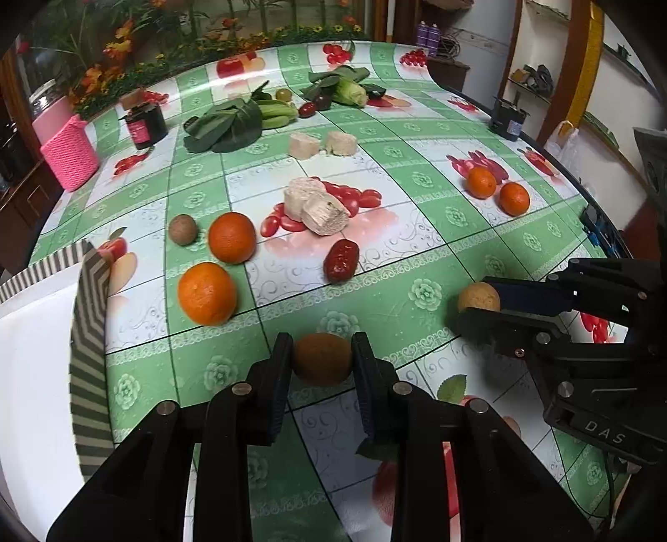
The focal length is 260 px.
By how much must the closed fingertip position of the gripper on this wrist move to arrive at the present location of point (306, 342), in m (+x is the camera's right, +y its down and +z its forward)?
(-0.006, -0.005, -0.023)

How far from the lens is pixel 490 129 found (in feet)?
1.02

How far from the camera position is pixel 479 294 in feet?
0.37

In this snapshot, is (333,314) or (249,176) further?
(249,176)

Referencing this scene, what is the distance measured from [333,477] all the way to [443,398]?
0.07 m

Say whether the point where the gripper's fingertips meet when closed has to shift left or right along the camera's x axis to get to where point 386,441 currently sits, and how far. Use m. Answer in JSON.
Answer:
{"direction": "right", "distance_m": 0.020}

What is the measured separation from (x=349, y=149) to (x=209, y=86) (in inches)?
13.71

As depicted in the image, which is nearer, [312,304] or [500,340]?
[500,340]

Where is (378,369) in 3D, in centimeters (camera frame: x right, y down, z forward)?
(2.1, 3.6, 9.1)

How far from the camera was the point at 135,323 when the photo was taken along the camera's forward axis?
0.13 meters

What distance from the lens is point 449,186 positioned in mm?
206

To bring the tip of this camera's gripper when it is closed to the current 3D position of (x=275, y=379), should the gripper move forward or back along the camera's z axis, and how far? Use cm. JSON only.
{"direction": "back", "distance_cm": 4.7}

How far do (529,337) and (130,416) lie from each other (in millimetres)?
208

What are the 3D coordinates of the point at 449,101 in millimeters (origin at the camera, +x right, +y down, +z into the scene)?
(248, -333, 372)

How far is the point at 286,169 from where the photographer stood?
0.21 m

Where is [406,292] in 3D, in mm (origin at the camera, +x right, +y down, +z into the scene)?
(51, 11, 148)

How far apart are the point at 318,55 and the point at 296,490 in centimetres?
59.5

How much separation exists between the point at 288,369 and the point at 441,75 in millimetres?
1675

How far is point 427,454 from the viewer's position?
0.05 m

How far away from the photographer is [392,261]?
16.0cm

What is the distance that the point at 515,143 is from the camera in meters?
0.29

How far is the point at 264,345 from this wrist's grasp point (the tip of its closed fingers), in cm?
3.0

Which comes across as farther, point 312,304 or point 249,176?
point 249,176

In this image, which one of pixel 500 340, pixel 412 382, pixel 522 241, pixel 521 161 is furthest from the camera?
pixel 521 161

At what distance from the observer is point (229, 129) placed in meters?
0.23

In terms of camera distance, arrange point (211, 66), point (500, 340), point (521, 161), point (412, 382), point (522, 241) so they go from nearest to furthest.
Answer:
point (500, 340) → point (412, 382) → point (522, 241) → point (521, 161) → point (211, 66)

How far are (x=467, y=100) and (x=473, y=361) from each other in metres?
0.54
